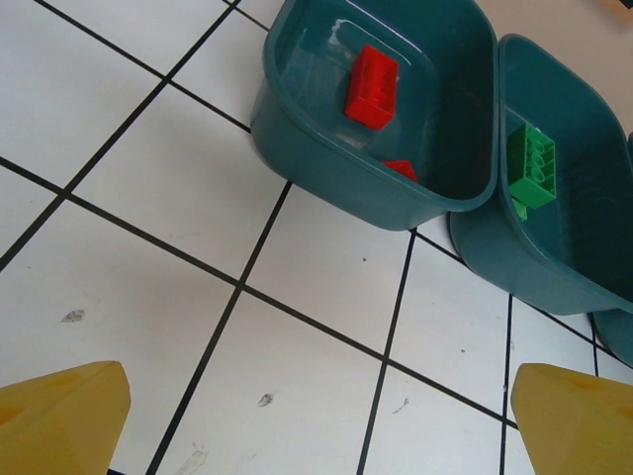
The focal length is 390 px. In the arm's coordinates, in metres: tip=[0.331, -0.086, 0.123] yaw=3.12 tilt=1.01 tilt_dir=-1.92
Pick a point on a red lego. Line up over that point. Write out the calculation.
Red lego: at (374, 73)
Where the gripper would land: (206, 408)
Error right in the picture ≈ 0.091 m
Error up in the picture ≈ 0.241 m
Picture right, in the arm's axes = (cos(yaw), sin(yaw)) = (cos(3.12), sin(3.12)) = (-1.000, 0.022)
Picture up, in the arm's axes = (-sin(yaw), cos(yaw)) = (-0.022, -1.000)
Move = error right × picture right + error up × picture up = 0.091 × (-1.000, 0.022) + 0.241 × (-0.022, -1.000) = (-0.096, -0.239) m
Target = tip + move = (0.331, -0.086) + (-0.096, -0.239) = (0.235, -0.325) m
Length of the move = √((-0.096)² + (-0.239)²) = 0.258 m
Already lined up (within 0.02 m)? 0.258 ≥ 0.02, so no
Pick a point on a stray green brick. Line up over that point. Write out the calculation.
Stray green brick: at (530, 147)
Where the gripper would land: (206, 408)
Error right in the picture ≈ 0.212 m
Error up in the picture ≈ 0.190 m
Picture right, in the arm's axes = (cos(yaw), sin(yaw)) = (cos(3.12), sin(3.12)) = (-1.000, 0.022)
Picture up, in the arm's axes = (-sin(yaw), cos(yaw)) = (-0.022, -1.000)
Move = error right × picture right + error up × picture up = 0.212 × (-1.000, 0.022) + 0.190 × (-0.022, -1.000) = (-0.216, -0.185) m
Target = tip + move = (0.331, -0.086) + (-0.216, -0.185) = (0.115, -0.271) m
Length of the move = √((-0.216)² + (-0.185)²) = 0.284 m
Already lined up (within 0.02 m)? 0.284 ≥ 0.02, so no
